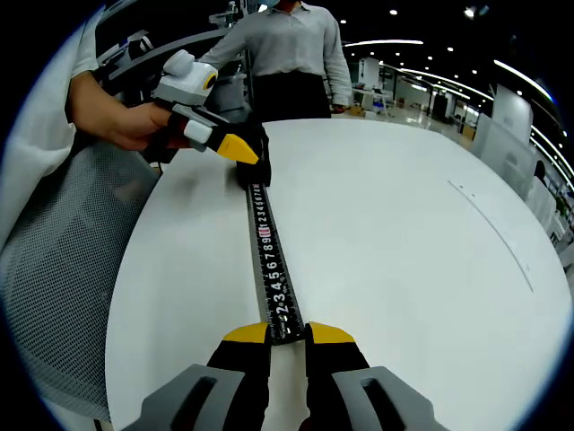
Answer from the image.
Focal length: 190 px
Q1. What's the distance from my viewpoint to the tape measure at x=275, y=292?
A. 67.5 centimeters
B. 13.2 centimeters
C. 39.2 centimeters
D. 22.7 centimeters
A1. B

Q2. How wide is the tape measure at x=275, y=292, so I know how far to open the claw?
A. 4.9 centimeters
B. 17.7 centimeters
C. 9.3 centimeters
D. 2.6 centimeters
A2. D

